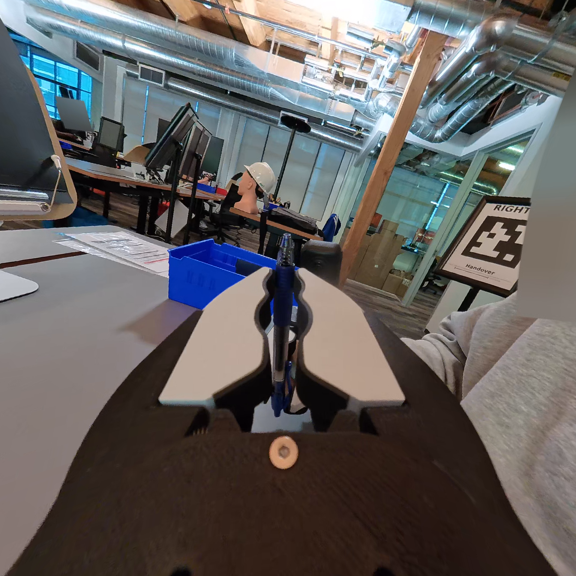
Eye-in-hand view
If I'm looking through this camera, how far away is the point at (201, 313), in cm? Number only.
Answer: 9.4
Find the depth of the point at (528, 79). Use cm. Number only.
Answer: 195.0
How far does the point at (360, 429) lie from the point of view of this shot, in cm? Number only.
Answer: 6.3
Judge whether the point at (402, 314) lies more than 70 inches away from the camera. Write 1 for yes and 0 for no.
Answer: 1
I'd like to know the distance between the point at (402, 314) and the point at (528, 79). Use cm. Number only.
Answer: 266.0
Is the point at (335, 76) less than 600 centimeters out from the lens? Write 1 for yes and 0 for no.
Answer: 1
